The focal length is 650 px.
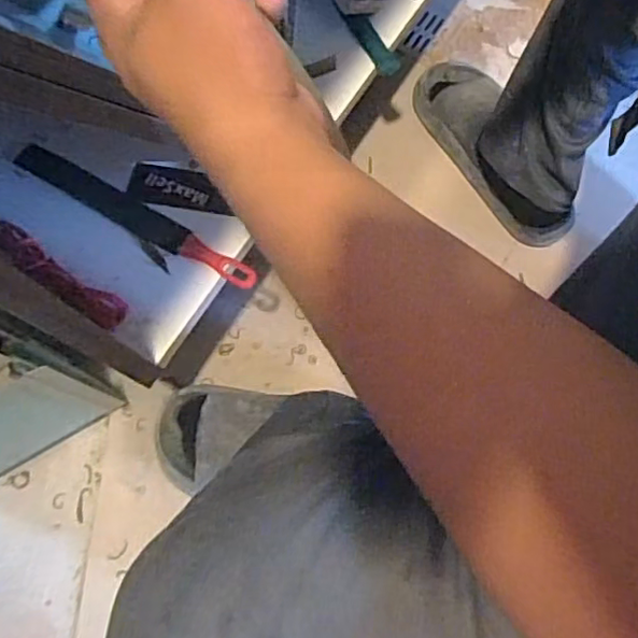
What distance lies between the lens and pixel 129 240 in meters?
0.66

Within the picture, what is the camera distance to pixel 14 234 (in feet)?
2.14

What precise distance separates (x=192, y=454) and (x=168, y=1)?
0.56 m

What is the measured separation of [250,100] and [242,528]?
0.16 meters

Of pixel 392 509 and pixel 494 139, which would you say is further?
pixel 494 139

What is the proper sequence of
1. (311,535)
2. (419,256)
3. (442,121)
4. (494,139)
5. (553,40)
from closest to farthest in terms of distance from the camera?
1. (419,256)
2. (311,535)
3. (553,40)
4. (494,139)
5. (442,121)

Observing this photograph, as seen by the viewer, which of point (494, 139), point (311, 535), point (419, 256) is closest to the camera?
point (419, 256)

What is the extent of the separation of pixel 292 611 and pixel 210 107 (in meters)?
0.18

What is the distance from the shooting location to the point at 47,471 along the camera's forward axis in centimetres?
78.8

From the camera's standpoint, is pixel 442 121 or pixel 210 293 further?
pixel 442 121

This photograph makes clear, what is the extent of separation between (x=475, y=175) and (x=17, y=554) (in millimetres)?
666

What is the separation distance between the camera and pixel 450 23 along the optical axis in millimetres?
905

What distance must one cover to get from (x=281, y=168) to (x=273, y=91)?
0.112 ft

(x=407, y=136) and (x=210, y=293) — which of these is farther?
(x=407, y=136)

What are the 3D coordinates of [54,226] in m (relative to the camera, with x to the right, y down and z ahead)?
(-0.251, -0.096, 0.660)

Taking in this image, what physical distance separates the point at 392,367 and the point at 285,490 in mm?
89

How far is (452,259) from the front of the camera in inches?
9.28

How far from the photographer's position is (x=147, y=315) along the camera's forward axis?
0.63 m

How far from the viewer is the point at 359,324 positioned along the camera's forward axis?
227 mm

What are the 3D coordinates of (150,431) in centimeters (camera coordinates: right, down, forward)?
(-17.9, 11.6, 77.1)

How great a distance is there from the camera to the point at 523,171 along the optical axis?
2.351ft

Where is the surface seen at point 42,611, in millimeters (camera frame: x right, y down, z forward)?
(-275, 290, 756)

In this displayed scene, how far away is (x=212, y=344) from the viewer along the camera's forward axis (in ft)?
2.61
